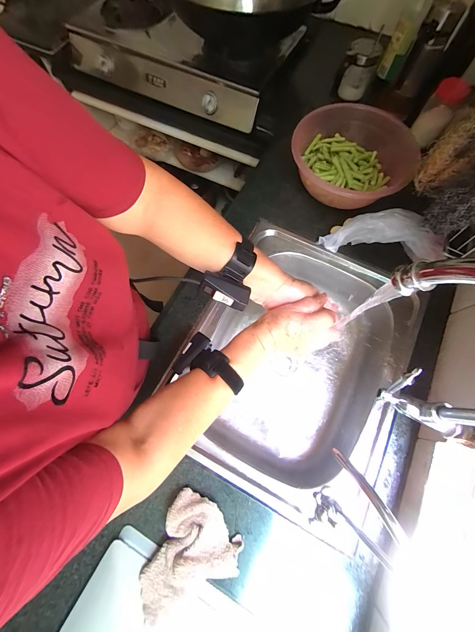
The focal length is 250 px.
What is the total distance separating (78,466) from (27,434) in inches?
2.20

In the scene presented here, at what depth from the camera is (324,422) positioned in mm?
548

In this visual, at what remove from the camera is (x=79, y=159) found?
212 mm

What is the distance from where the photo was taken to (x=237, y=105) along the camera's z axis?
2.407ft

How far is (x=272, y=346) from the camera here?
1.211 feet

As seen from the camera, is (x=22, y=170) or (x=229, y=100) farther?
(x=229, y=100)

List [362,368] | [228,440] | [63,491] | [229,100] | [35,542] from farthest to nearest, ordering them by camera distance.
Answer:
1. [229,100]
2. [362,368]
3. [228,440]
4. [63,491]
5. [35,542]

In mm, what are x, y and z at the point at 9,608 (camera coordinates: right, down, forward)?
(-132, 169, 145)

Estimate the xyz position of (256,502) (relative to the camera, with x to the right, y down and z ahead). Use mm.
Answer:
(30, 297, 397)

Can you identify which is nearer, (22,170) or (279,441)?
(22,170)

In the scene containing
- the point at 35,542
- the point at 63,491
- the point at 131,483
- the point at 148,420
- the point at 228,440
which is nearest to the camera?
the point at 35,542

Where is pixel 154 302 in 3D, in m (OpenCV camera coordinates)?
(-0.197, -0.032, 0.591)

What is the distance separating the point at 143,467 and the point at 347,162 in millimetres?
671

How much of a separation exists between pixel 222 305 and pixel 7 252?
1.215 feet

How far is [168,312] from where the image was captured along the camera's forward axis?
49.4 cm

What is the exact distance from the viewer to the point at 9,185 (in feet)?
0.539

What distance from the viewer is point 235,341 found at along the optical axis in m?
0.362

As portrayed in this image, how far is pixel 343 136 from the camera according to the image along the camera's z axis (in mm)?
596

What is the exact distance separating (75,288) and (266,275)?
242mm

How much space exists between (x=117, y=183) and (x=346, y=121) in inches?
22.96

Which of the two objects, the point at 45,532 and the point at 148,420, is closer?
the point at 45,532

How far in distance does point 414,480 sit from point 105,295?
20.39 inches

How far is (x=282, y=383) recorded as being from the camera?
0.587m
